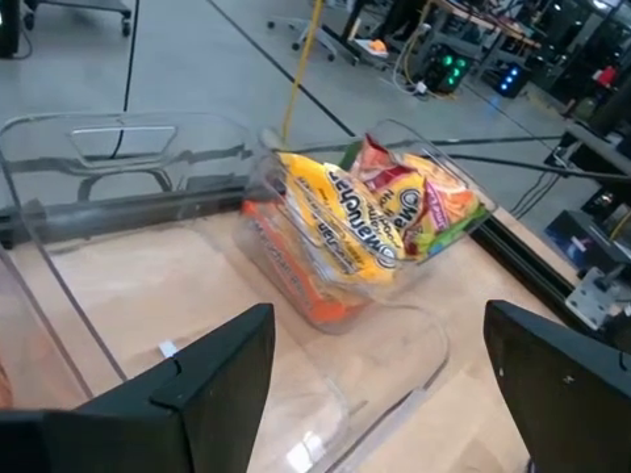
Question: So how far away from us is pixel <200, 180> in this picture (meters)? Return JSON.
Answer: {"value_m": 0.371}

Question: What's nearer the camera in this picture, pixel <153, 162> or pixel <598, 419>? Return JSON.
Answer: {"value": "pixel <598, 419>"}

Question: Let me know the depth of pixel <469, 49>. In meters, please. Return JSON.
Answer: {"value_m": 4.545}

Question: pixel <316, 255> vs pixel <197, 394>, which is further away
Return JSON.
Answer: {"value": "pixel <316, 255>"}

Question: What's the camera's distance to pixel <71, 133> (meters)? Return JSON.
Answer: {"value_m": 0.273}

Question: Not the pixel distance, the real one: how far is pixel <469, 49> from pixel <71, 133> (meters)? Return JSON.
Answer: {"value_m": 5.051}

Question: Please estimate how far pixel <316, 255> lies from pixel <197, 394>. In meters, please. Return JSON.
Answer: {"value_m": 0.269}

